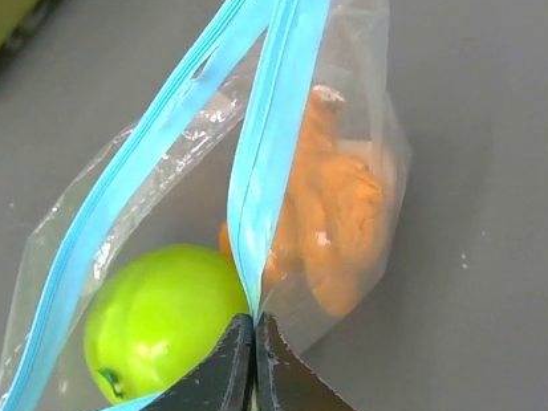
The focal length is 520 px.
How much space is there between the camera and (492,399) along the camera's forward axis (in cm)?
23.0

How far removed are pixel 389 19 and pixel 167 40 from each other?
6.04 inches

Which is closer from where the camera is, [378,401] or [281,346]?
[281,346]

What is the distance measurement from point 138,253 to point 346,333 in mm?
140

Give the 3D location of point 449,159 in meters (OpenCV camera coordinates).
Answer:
(0.092, -0.024, 0.277)

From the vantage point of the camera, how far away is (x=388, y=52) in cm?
31.1

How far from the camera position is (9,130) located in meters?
0.399

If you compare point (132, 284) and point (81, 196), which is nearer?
point (132, 284)

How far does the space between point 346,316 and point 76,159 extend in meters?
0.222

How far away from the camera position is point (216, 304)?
0.655 feet

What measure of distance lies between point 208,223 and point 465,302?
0.150m

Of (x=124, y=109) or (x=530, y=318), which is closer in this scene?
(x=530, y=318)

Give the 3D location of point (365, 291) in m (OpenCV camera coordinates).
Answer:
(0.046, 0.043, 0.258)

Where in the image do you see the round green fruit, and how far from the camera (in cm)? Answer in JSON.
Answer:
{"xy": [162, 329], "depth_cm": 19.2}

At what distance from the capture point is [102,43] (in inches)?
15.59

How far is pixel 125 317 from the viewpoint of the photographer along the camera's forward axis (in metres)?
0.200

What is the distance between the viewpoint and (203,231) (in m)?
0.312

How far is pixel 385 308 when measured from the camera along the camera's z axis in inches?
10.26
